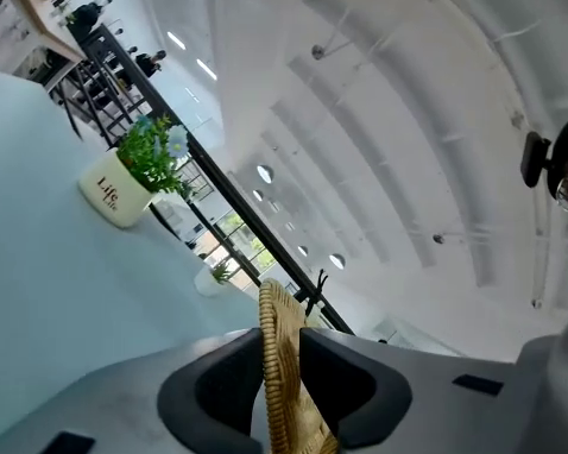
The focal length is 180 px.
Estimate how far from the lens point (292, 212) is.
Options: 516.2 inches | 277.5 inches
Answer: 277.5 inches
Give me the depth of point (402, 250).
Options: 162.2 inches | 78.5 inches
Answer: 162.2 inches
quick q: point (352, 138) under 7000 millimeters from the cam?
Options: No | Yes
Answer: Yes
